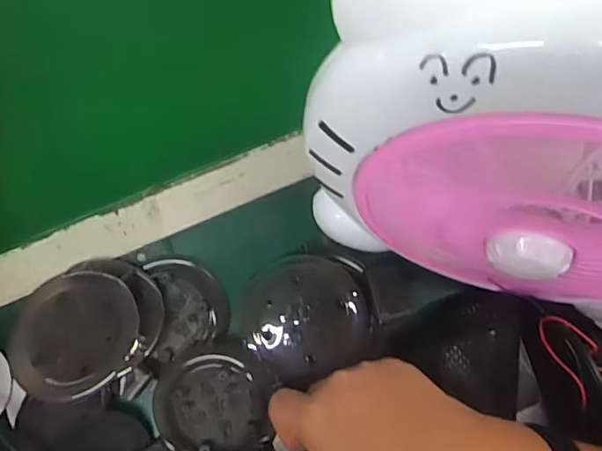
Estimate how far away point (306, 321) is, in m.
0.39
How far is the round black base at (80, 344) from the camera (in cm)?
37.4
